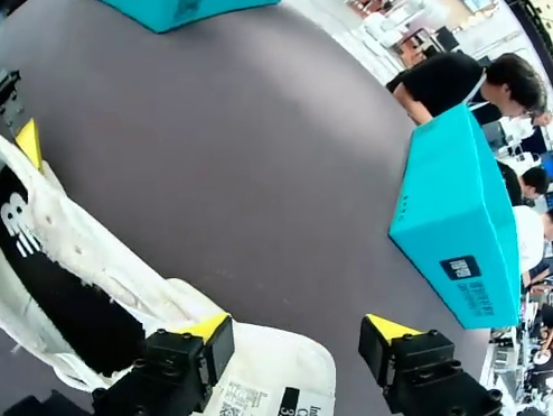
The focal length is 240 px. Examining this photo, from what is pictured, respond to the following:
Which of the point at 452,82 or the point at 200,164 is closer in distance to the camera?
the point at 200,164

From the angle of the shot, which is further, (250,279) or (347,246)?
(347,246)

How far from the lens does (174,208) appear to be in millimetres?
182

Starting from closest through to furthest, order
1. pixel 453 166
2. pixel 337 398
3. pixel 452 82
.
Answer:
pixel 337 398
pixel 453 166
pixel 452 82

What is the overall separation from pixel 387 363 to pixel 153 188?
0.646ft

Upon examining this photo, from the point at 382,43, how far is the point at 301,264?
4214 mm

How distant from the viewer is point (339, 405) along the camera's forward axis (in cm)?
18.5

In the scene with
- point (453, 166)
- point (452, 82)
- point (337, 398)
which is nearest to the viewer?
point (337, 398)

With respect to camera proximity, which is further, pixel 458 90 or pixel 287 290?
pixel 458 90

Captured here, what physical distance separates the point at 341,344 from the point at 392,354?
0.555ft

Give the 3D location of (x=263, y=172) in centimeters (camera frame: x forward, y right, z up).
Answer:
(22.9, -1.3, 3.5)

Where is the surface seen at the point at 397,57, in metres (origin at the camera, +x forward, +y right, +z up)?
(3.139, 2.029, 2.730)

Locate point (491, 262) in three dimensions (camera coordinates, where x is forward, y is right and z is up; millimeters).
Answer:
(204, 278, -64)

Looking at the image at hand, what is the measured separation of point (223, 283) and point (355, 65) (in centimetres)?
45.7

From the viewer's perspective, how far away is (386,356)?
2.84 inches

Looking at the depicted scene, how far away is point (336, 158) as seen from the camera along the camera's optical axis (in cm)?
28.1

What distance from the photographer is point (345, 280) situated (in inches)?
9.27

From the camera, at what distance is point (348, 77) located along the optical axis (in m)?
0.36

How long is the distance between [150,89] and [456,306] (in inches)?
21.97

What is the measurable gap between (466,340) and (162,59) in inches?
29.30

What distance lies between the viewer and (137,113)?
7.31 inches

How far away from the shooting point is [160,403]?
0.04 m

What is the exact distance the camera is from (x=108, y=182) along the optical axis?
0.526 ft
